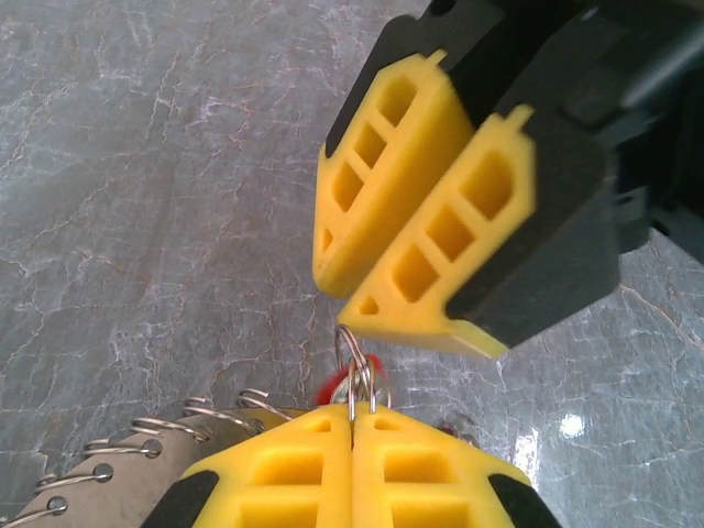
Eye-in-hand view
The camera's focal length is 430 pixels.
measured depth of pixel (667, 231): 10.7 centimeters
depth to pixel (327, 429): 8.1 centimeters
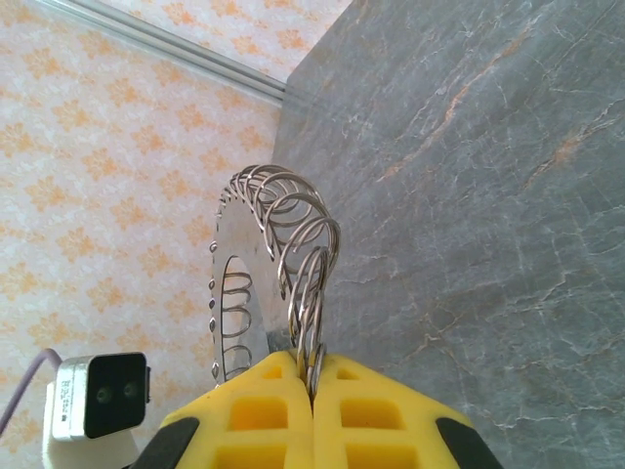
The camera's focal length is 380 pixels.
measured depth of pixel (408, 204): 33.3 centimeters
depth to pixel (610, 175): 19.3 centimeters
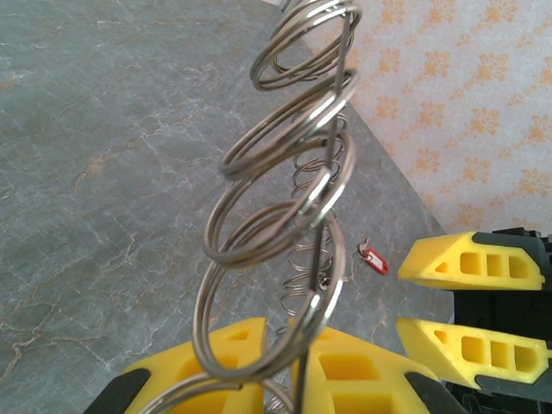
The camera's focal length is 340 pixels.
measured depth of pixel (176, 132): 37.4 centimeters
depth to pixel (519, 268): 16.3 centimeters
